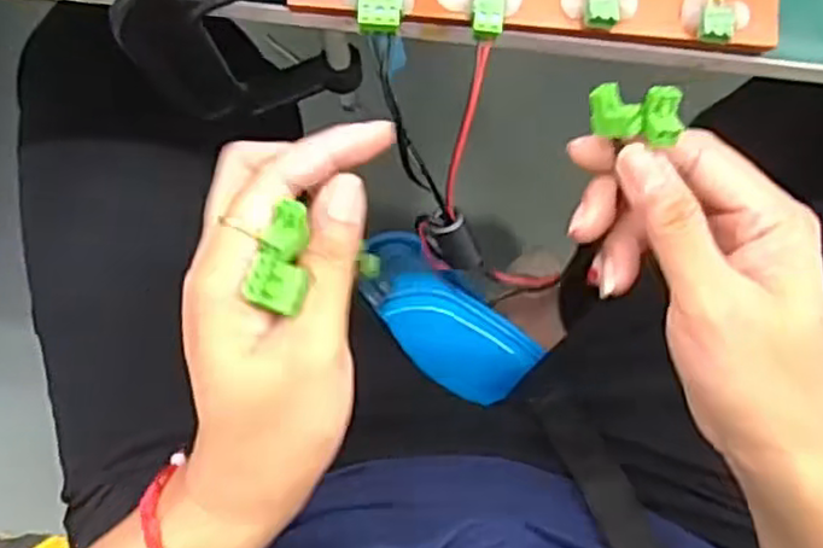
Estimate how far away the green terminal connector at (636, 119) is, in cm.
29.6
